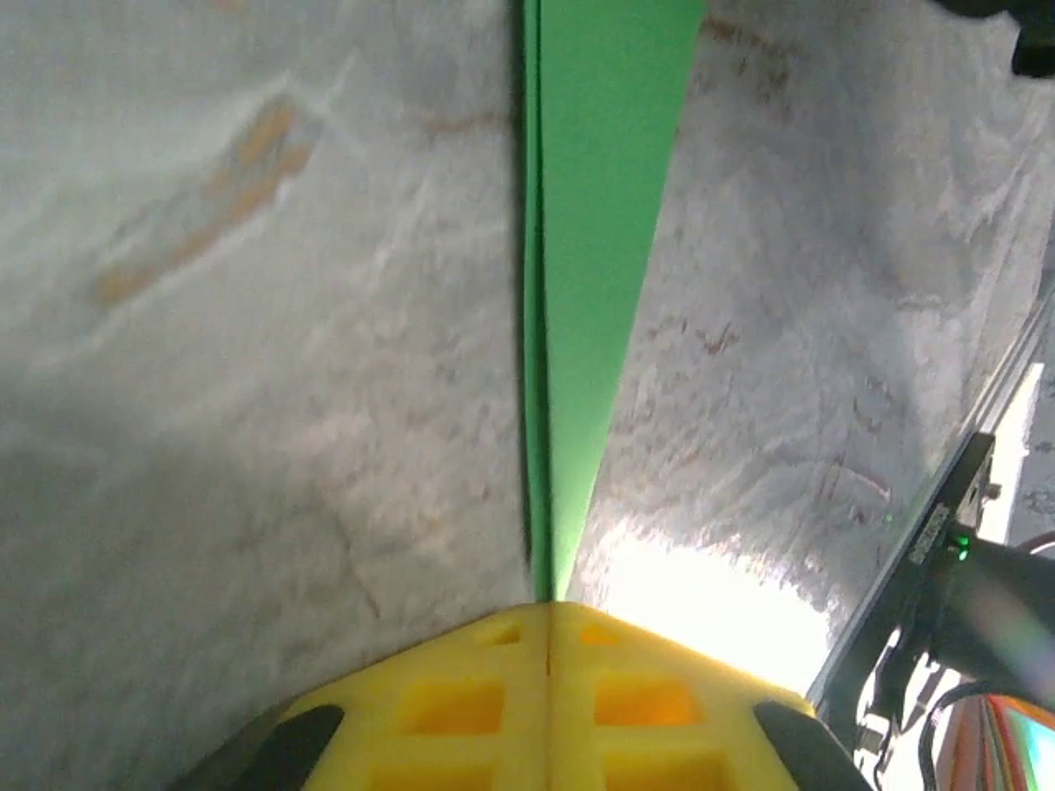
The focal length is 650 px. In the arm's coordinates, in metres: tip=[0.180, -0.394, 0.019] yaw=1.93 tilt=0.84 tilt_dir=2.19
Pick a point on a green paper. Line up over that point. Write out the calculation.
Green paper: at (597, 248)
Going straight down, the gripper lands at: (525, 628)
Offset right in the image ≈ 0.012 m
Offset up in the image ≈ 0.054 m
Image right, in the arm's axes = (cos(yaw), sin(yaw)) = (cos(1.93), sin(1.93)) = (-0.352, 0.936)
Image up, in the arm's axes = (-sin(yaw), cos(yaw)) = (-0.936, -0.352)
Move = offset right * image right + offset up * image up = 0.012 * (-0.352, 0.936) + 0.054 * (-0.936, -0.352) = (-0.055, -0.008) m
Target = tip + move = (0.180, -0.394) + (-0.055, -0.008) = (0.125, -0.402) m
Distance to move = sqrt((-0.055)^2 + (-0.008)^2) = 0.056 m
Lined up to begin with (within 0.02 m)? 0.056 >= 0.02, so no
